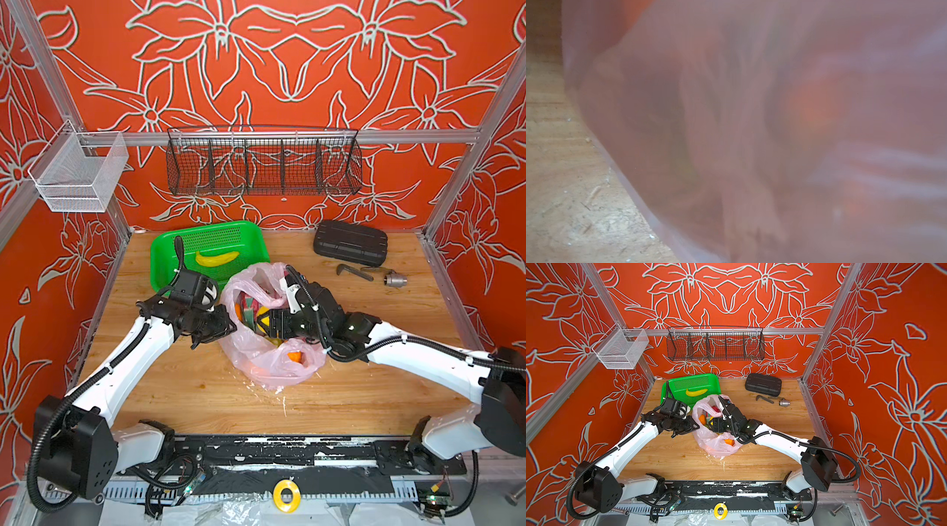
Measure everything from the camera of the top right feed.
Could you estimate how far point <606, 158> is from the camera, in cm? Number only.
19.2
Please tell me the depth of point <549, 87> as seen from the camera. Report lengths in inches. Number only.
6.8
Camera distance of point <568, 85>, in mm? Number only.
176
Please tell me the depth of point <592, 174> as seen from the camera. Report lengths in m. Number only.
0.191
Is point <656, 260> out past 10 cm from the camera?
Yes
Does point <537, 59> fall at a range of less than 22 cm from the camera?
Yes
